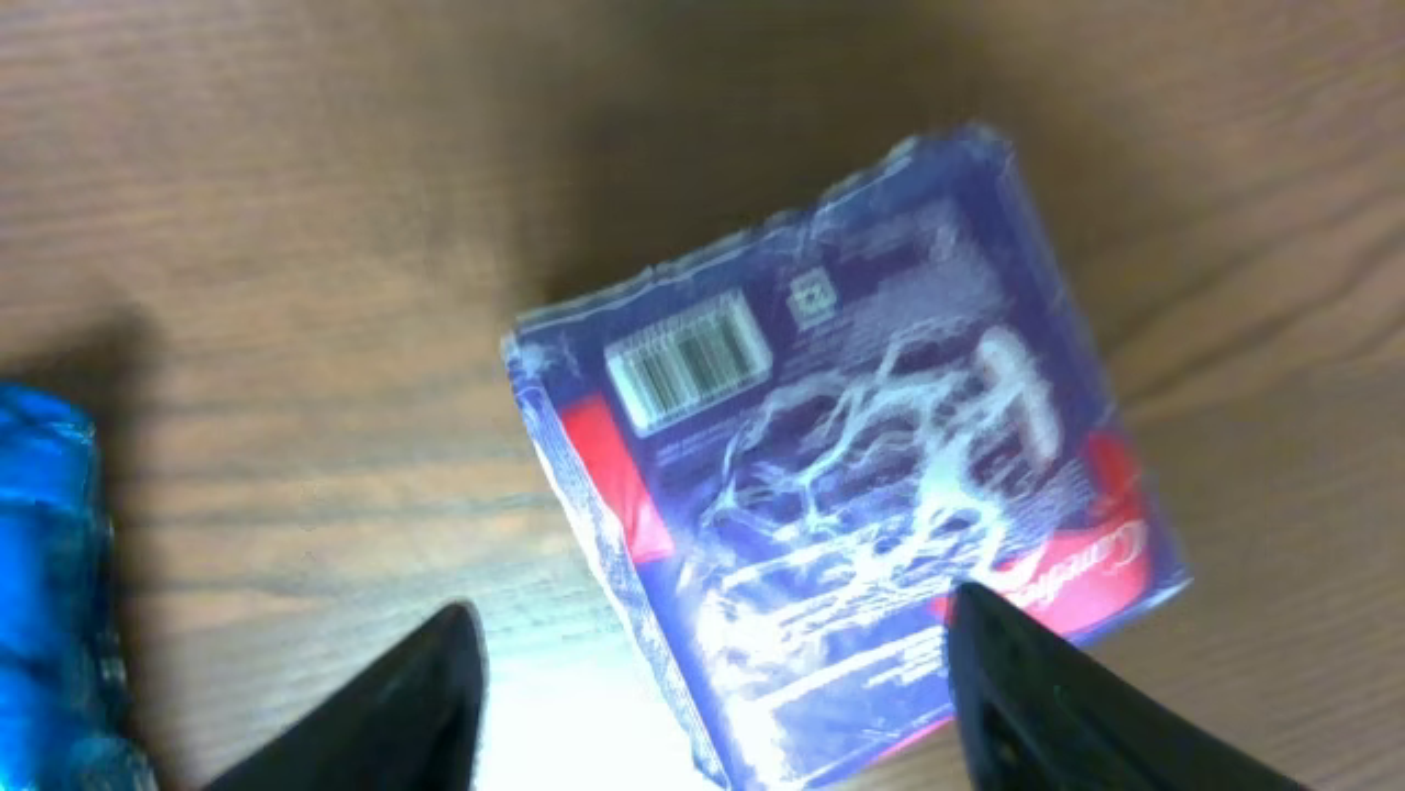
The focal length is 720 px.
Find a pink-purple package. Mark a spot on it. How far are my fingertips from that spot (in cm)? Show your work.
Where the fingertips would meet: pixel (694, 654), depth ≈ 9.5 cm
Pink-purple package: pixel (817, 405), depth ≈ 15.7 cm
Forward = object depth - fingertip depth = 15.7 - 9.5 = 6.2 cm
Right of the fingertips ≈ 2.7 cm
Down from the fingertips ≈ -3.2 cm
Total distance = √(forward² + right² + down²) = √(6.2² + 2.7² + (-3.2)²) = 7.5 cm
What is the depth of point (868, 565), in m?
0.159
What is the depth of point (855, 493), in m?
0.158
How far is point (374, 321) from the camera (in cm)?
20.0
